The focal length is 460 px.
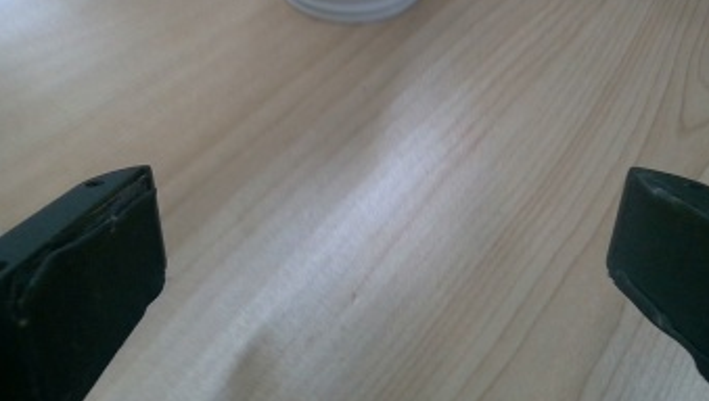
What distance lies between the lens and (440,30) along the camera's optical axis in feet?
0.65

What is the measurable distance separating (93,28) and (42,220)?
16.7cm

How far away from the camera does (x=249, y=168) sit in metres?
0.16

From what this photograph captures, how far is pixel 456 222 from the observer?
15.0 cm

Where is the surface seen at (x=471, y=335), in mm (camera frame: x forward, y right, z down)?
(132, 34, 39)

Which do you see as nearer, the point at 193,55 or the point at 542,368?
the point at 542,368

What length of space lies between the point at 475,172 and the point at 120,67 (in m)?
0.15

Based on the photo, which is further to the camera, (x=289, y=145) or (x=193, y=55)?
(x=193, y=55)

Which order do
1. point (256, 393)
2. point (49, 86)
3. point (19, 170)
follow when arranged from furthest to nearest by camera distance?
point (49, 86)
point (19, 170)
point (256, 393)

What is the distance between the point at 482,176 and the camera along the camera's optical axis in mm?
159

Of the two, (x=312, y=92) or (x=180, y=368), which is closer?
(x=180, y=368)

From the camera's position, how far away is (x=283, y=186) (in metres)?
0.16

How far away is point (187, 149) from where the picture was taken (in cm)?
16.5

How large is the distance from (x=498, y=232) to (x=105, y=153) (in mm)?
141

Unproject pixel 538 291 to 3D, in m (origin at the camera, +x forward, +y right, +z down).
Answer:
(0.138, 0.056, 0.028)

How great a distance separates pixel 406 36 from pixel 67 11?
15.5 centimetres

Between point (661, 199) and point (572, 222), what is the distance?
0.08m

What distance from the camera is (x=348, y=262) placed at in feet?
0.47

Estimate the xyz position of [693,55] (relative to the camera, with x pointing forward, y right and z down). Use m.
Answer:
(0.190, 0.145, -0.062)

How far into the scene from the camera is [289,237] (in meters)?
0.15

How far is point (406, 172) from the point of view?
6.30 inches

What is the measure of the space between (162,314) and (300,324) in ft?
0.14

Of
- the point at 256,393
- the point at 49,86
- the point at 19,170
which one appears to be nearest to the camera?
the point at 256,393
